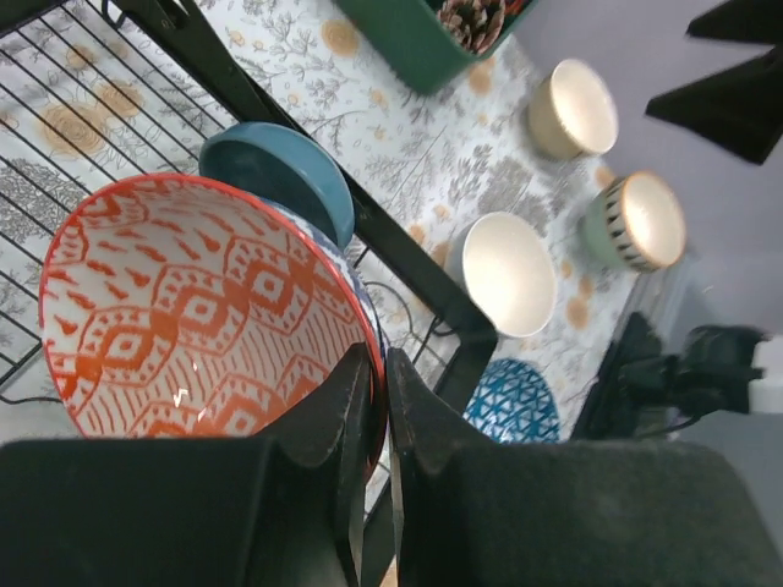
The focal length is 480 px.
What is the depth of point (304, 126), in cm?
43.0
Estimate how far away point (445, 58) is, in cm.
44.8
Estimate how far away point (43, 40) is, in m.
0.331
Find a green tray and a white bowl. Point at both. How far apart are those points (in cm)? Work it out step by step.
Green tray: pixel (404, 29), depth ≈ 45.1 cm
White bowl: pixel (498, 259), depth ≈ 49.4 cm
Gap across the image ≈ 23.6 cm
Depth gap = 49.4 − 45.1 = 4.3 cm
Total distance = √(gap across the image² + depth gap²) = √(23.6² + 4.3²) = 24.0 cm
